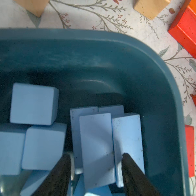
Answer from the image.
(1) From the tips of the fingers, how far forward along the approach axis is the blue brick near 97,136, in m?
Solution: around 0.007 m
